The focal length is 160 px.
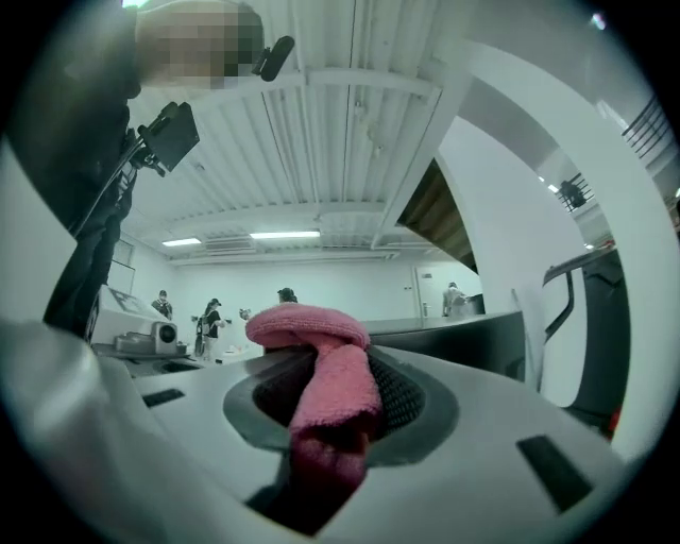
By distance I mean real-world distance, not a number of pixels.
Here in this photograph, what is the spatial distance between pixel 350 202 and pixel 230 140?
1.803 meters

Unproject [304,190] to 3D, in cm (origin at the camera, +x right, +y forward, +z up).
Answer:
(-48.4, 214.2, 112.5)

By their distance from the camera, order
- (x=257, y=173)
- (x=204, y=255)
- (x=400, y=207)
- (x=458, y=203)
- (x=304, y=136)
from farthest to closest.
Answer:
(x=204, y=255) > (x=400, y=207) > (x=257, y=173) > (x=304, y=136) > (x=458, y=203)

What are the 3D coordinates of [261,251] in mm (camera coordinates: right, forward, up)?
(-1730, 3431, 406)

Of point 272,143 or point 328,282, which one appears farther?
point 328,282

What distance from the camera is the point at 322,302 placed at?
11.421 ft

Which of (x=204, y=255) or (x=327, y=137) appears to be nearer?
(x=327, y=137)

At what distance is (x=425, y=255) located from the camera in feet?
13.023

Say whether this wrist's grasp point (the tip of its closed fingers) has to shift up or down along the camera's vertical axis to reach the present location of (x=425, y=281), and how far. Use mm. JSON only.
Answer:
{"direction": "down", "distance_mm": 246}

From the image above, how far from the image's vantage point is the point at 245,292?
3.344 metres

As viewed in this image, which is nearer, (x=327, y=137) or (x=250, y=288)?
(x=327, y=137)

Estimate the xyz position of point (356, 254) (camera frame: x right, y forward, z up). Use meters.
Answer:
(0.399, 3.479, 0.322)

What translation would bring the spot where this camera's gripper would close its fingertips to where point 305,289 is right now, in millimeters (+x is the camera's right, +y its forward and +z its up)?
(-726, 3424, -404)

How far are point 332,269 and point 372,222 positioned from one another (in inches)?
56.07

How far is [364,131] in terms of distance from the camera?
52.50 inches

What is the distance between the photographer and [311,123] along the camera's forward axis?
124.1cm

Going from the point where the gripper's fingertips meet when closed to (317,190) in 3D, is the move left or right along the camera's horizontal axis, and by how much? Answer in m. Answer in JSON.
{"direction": "left", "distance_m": 0.294}

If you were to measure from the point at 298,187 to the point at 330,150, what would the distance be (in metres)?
0.731

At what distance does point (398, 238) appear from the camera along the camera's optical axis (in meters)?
3.198

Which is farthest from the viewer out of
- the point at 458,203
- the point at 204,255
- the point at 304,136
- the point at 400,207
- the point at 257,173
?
the point at 204,255

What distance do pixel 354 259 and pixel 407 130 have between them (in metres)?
2.820

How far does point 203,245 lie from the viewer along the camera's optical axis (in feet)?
9.833

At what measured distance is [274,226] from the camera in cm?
281.6

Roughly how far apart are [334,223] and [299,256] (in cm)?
110.7

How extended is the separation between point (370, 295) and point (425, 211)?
2.118m

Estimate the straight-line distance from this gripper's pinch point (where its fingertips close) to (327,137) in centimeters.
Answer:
193.6

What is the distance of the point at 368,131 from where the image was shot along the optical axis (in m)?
1.328
